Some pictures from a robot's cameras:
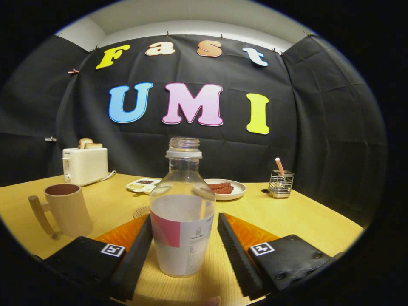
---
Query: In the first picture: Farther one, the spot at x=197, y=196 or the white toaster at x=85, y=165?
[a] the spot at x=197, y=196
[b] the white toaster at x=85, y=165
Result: b
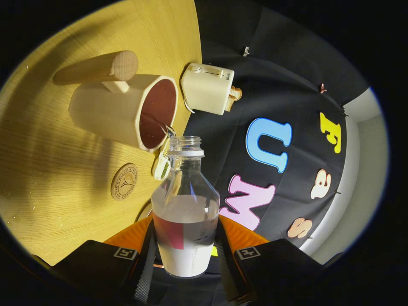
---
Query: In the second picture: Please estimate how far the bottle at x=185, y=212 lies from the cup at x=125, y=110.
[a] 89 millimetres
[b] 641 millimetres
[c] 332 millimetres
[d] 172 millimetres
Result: a
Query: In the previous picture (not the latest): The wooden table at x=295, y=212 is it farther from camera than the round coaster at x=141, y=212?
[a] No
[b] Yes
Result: b
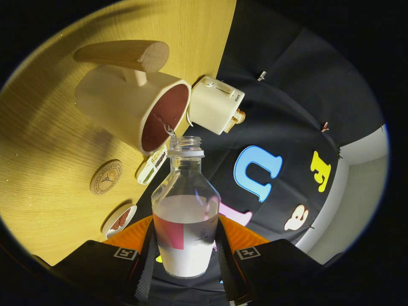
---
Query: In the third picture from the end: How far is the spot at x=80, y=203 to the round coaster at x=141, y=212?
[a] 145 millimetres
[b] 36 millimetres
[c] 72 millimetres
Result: a
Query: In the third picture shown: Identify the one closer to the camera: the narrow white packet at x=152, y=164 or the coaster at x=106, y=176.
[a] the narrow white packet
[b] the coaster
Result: b
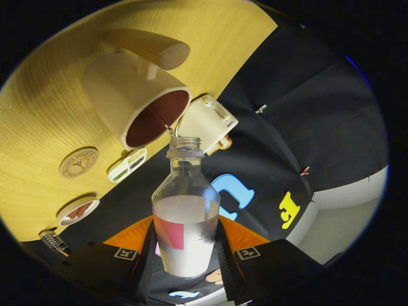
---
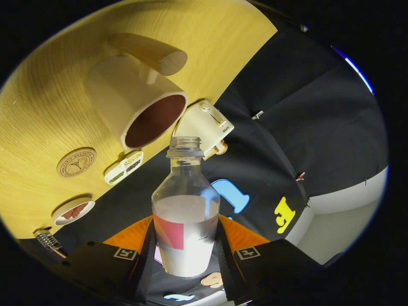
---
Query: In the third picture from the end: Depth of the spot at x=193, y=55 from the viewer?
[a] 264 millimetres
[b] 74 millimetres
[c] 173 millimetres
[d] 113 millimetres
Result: a
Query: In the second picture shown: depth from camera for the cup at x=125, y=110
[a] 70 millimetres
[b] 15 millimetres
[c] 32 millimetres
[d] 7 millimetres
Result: a
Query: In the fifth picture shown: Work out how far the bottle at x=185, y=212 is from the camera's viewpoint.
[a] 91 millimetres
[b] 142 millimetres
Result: a
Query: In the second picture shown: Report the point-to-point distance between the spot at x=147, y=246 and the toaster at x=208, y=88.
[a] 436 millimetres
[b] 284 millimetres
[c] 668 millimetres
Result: a
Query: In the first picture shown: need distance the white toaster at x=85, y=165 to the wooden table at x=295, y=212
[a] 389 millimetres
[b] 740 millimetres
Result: b
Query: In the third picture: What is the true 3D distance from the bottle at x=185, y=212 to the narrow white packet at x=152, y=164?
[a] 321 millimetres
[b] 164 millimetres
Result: a
